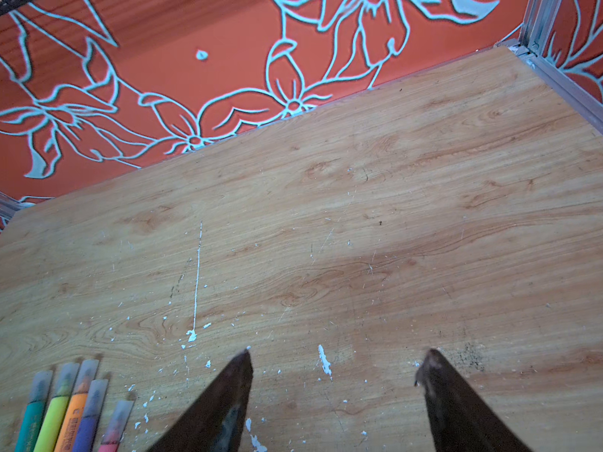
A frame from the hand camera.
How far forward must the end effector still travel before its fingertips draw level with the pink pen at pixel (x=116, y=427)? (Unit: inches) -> 3.5 inches.
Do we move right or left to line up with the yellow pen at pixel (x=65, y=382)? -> Left.
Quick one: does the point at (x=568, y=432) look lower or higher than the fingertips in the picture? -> Lower.
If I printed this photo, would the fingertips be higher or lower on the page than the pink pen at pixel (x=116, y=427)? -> Higher.
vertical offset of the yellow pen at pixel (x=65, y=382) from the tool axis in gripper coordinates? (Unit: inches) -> Down by 9.0 inches.
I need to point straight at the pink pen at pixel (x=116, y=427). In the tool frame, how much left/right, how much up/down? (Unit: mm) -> Left by 236 millimeters, down by 223 millimeters.
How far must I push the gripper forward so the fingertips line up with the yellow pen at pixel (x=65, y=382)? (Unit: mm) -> 139 millimeters.
